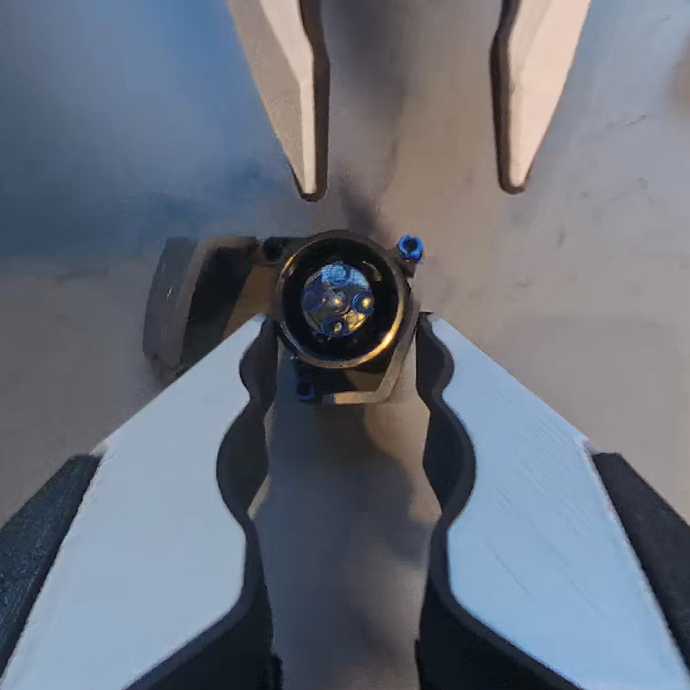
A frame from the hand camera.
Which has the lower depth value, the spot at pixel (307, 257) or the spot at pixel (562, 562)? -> the spot at pixel (562, 562)
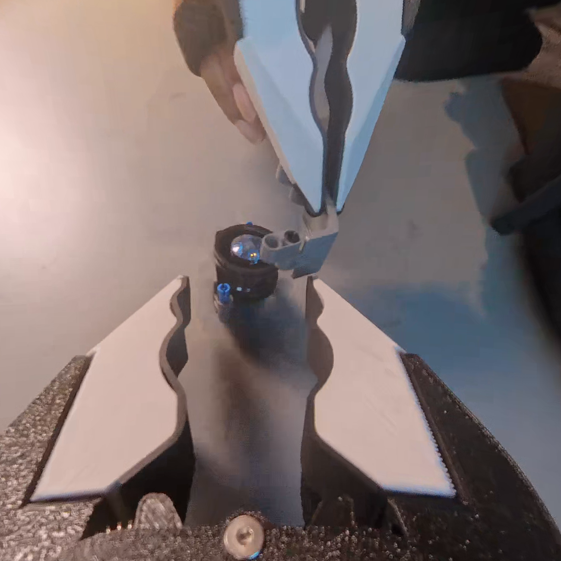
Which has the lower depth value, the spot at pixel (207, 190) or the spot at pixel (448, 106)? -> the spot at pixel (207, 190)
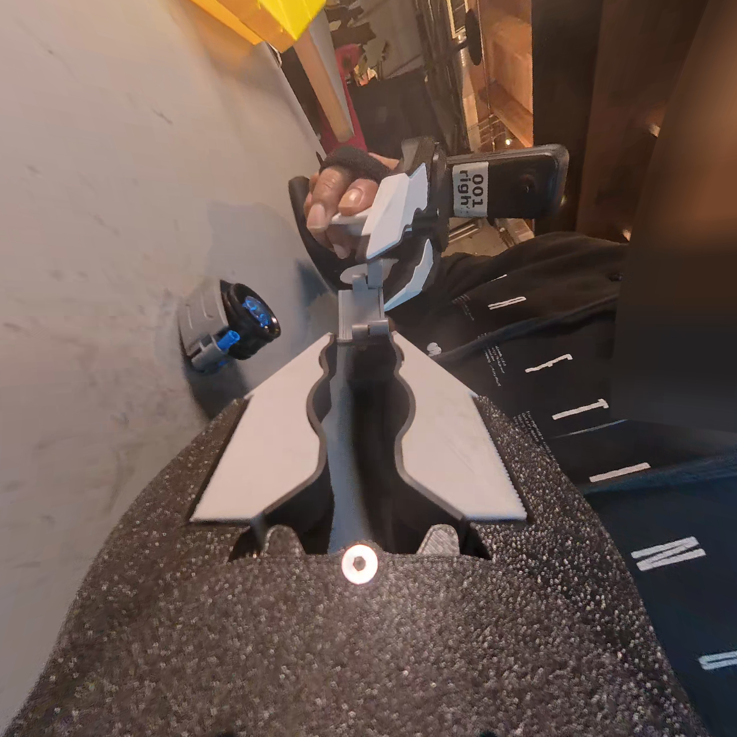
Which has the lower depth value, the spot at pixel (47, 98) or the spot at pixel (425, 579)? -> the spot at pixel (425, 579)
